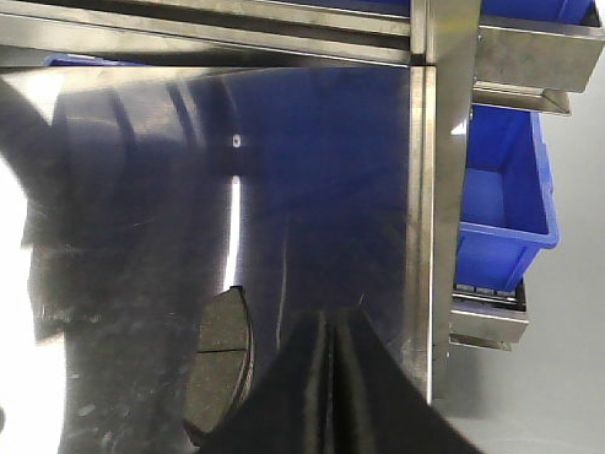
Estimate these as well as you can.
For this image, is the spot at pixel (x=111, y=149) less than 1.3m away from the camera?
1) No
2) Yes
2
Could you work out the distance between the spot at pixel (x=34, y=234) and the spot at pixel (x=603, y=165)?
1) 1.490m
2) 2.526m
1
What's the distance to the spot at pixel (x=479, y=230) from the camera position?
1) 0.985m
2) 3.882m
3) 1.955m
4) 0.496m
1
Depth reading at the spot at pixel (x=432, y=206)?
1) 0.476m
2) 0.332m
1
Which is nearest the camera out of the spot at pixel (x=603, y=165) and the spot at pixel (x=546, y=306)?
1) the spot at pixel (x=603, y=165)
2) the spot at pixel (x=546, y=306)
2
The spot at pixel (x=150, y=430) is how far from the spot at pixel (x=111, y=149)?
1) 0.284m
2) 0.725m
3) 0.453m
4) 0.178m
1
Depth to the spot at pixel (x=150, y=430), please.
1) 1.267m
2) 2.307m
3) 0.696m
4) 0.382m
4
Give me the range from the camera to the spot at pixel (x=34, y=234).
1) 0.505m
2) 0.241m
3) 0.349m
1
